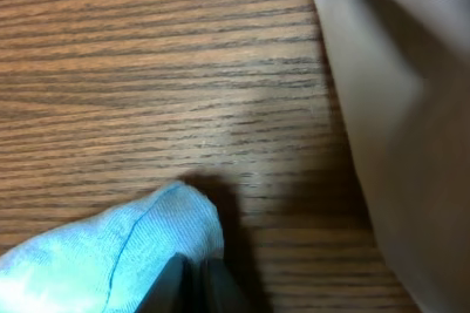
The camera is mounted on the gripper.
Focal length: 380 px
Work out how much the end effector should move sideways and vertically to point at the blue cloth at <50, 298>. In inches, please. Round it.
Go 2 inches to the left and 1 inch down.

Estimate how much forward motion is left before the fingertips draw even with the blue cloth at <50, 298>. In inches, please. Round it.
Roughly 1 inch ahead of the tips.

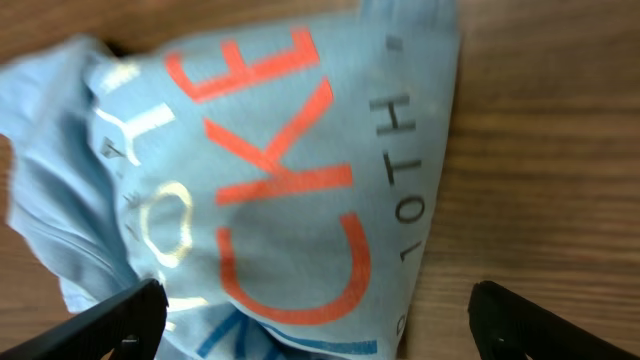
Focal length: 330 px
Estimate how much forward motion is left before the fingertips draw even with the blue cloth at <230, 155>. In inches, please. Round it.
Roughly 2 inches ahead of the tips.

